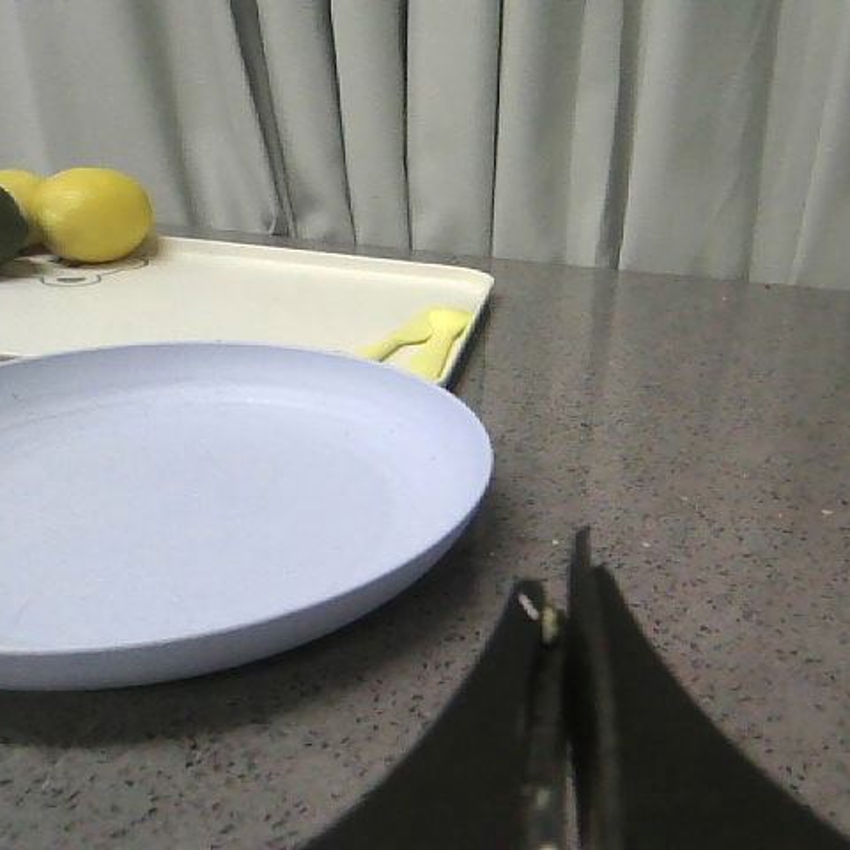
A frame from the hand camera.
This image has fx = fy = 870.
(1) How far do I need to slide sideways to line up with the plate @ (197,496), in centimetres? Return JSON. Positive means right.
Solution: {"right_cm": -13.8}
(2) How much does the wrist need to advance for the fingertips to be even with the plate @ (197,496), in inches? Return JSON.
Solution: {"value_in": 7.9}
